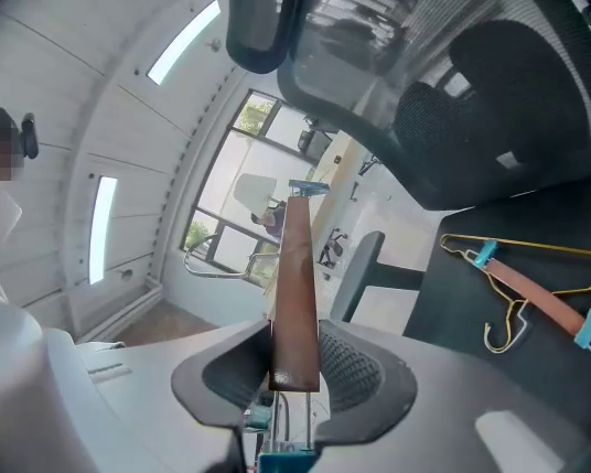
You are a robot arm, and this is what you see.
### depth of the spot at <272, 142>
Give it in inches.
112.4

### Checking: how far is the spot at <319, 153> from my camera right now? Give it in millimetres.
2328

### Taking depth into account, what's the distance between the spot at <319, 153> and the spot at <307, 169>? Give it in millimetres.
669

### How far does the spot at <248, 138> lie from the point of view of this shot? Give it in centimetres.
282.8

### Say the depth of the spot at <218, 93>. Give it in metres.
2.260

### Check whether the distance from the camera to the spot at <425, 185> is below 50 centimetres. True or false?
true

